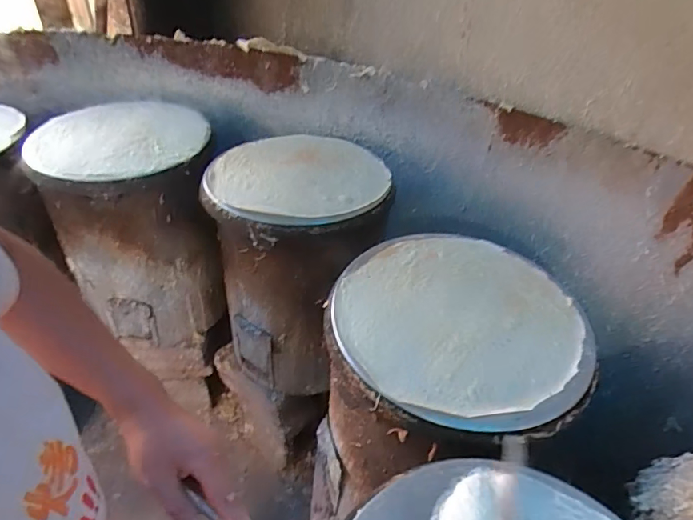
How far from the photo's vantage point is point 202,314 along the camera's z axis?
1.300 meters

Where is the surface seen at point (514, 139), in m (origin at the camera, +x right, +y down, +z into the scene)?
(0.360, -0.257, 1.011)

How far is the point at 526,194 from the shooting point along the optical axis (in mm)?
1046

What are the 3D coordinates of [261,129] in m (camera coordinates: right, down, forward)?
(-0.246, -0.378, 1.369)

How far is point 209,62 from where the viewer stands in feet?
4.404

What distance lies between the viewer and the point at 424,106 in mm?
1097

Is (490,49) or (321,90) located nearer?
(490,49)

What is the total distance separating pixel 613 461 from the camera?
1046mm

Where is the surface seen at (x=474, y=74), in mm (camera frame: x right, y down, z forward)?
(301, -436, 1110)

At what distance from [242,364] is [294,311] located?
30.7 cm

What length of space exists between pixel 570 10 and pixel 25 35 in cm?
139.5

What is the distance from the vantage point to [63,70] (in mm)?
1442

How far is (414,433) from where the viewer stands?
1.981ft

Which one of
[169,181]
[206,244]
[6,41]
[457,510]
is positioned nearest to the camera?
[457,510]

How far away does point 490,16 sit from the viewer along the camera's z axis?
102.6cm

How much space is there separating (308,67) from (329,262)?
59.4 centimetres

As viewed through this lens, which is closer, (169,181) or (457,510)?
(457,510)

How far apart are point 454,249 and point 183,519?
1.934 feet

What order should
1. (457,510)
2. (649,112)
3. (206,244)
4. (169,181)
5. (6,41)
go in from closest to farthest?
(457,510) → (649,112) → (169,181) → (206,244) → (6,41)

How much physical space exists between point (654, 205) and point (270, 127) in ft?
3.167

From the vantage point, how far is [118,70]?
1422mm

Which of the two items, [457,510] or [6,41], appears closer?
[457,510]

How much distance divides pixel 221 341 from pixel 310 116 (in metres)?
0.687
